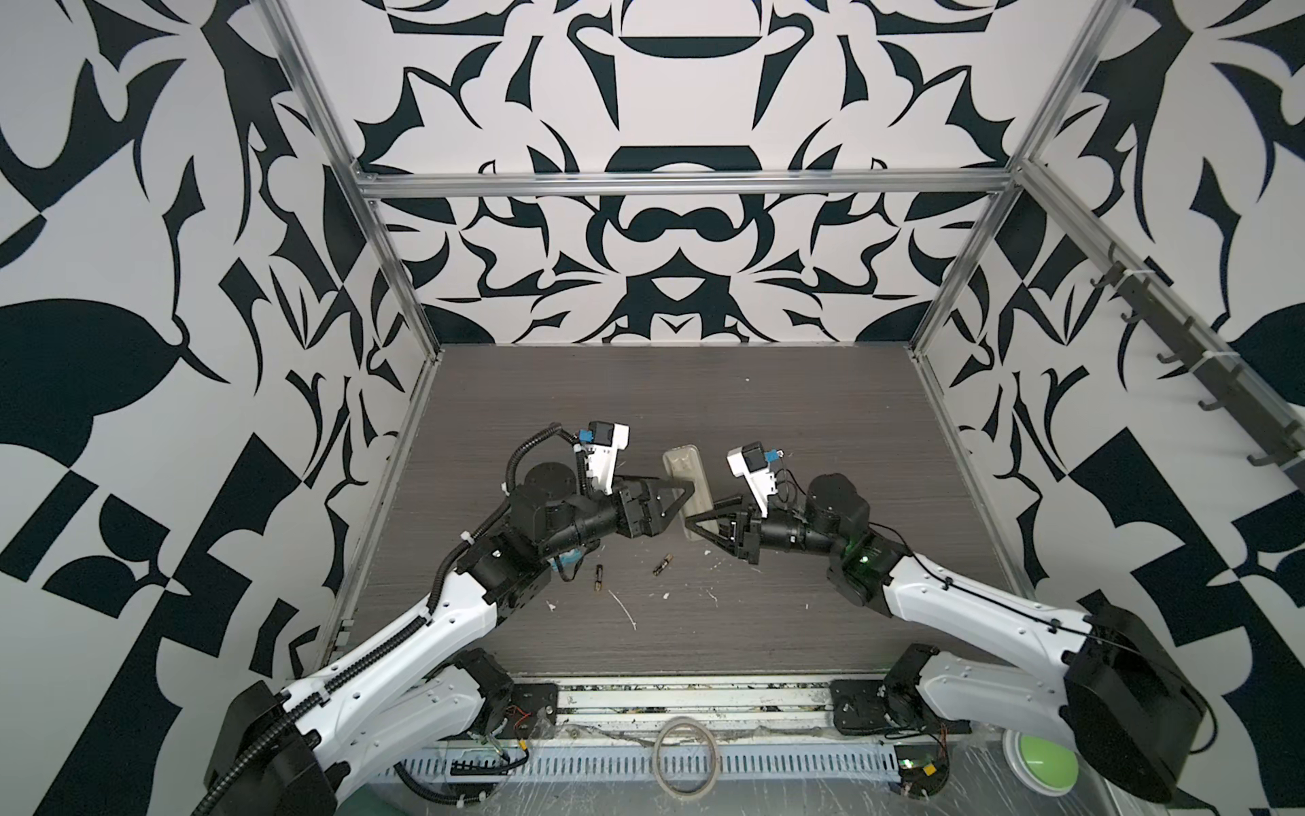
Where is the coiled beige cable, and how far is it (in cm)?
(686, 719), 76.8 cm
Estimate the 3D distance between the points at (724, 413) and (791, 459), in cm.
17.0
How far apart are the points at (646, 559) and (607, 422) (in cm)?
35.0
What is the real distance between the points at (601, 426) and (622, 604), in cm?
36.9
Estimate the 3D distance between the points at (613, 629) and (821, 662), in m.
0.330
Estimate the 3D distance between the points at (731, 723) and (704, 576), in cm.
21.8
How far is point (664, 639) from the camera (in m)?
0.816
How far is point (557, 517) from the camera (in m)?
0.563
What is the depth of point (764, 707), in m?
0.768
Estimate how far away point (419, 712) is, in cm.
55.8
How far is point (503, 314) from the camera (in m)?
1.201
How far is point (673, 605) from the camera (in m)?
0.855
